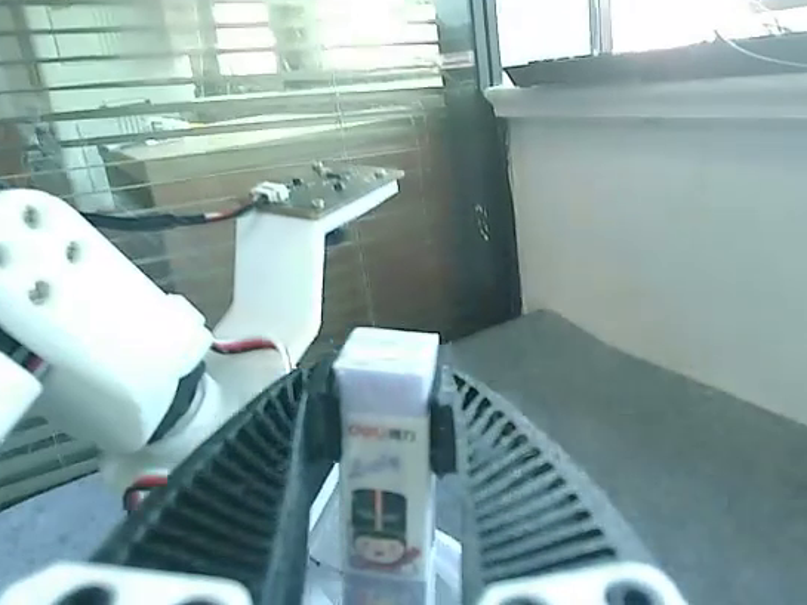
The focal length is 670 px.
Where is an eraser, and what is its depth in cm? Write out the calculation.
Pixel: (382, 474)
Opposite edges: (341, 466), (431, 467)
Apparent size = √((431 - 341)² + (467 - 466)²) = 90 px
Real size ≈ 1.6 cm
Depth = focal length × real size / apparent size = 670 × 1.6 / 90 = 11.9 cm
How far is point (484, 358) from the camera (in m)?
0.719
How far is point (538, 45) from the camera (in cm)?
79.9
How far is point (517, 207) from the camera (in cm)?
79.2
